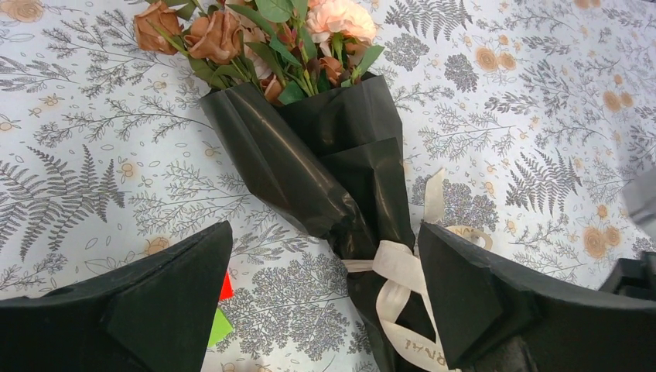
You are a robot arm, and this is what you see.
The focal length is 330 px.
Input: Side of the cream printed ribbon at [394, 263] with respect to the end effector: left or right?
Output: My answer: right.
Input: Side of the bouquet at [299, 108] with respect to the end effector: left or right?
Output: My answer: left.
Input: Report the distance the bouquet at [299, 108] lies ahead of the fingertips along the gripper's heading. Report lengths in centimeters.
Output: That'd be 16.0 cm.
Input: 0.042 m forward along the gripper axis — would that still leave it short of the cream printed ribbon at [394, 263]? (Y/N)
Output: Y
